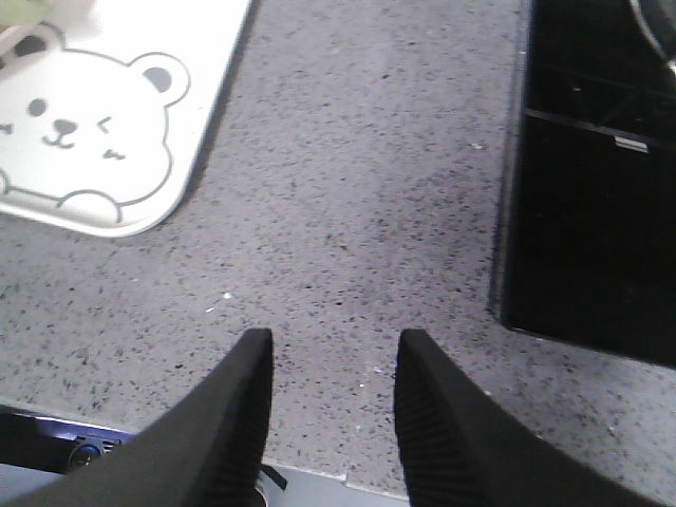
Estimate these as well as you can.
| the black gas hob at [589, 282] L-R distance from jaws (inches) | right 4.6 |
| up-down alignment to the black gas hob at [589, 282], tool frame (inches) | down 1.4 |
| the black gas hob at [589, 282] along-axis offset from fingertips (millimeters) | 116 |
